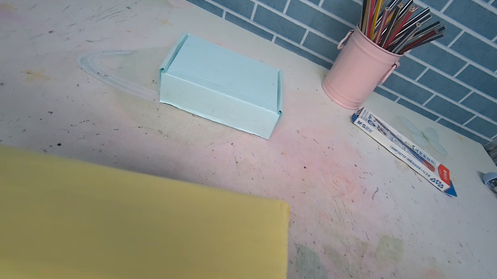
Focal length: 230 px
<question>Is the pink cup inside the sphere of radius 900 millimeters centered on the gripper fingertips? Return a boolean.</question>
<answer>true</answer>
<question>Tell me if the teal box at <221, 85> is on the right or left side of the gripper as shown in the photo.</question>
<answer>left</answer>
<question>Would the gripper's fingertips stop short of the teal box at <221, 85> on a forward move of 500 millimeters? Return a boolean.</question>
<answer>false</answer>
